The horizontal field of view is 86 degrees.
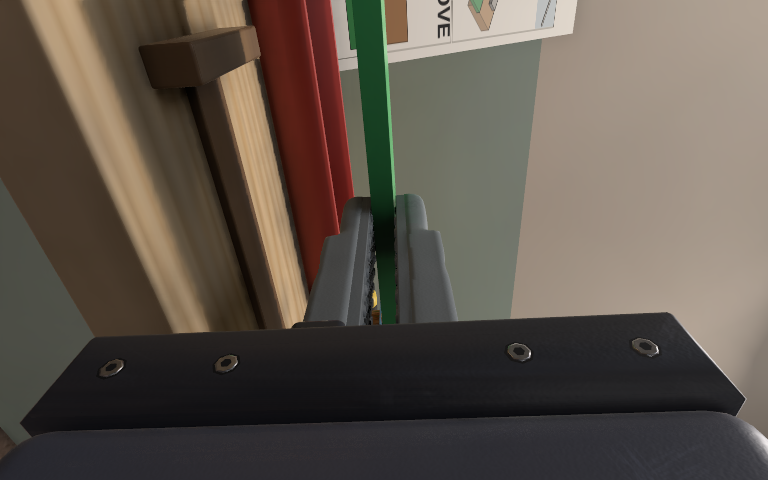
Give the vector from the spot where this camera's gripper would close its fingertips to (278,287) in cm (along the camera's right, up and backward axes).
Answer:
(-6.0, -3.6, -7.1)

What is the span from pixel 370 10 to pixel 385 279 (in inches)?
3.66

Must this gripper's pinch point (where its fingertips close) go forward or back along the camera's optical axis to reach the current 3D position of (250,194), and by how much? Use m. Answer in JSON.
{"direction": "forward", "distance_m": 0.025}

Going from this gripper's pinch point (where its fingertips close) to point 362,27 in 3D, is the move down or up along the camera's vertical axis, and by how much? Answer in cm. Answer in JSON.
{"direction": "up", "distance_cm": 5.2}

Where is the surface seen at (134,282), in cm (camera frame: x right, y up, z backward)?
(-7.2, -1.2, -12.0)

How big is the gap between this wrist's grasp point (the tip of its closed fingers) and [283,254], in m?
0.10

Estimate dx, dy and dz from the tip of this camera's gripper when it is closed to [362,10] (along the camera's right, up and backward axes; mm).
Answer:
(-7, 55, 49)

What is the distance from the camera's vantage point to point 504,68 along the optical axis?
515mm

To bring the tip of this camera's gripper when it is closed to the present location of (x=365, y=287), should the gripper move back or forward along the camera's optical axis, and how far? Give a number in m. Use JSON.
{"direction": "back", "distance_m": 0.052}

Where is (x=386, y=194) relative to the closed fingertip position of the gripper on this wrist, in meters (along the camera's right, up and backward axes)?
(0.000, 0.007, 0.020)

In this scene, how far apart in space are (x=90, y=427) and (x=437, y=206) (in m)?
0.57

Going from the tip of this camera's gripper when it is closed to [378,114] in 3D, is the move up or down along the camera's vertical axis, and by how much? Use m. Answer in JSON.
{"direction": "up", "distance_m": 0.031}

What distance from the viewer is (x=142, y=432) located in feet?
0.20

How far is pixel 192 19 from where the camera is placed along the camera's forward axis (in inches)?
5.94

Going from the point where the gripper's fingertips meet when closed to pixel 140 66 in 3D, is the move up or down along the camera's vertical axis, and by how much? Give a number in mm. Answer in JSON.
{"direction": "up", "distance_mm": 41}

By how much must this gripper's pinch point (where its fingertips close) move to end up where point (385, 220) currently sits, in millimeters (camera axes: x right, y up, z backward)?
(0, -2, 14)

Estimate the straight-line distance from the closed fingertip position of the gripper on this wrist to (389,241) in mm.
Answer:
14

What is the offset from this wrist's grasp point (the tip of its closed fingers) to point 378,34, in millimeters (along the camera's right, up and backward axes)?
(-2, 50, 46)

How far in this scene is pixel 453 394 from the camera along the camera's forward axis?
0.06 metres
